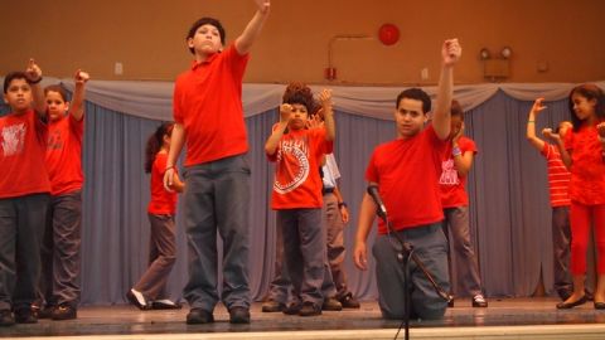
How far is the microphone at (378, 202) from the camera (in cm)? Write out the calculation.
Edges: (370, 184), (384, 220)
Actual span across the line of sight ≈ 16.2 cm
Span in pixels = √((384 - 370)² + (220 - 184)²) = 39 px
Focal length ≈ 810 px
Distance from the camera = focal length · actual span / span in pixels = 810 · 16.2 / 39 = 336.5 cm
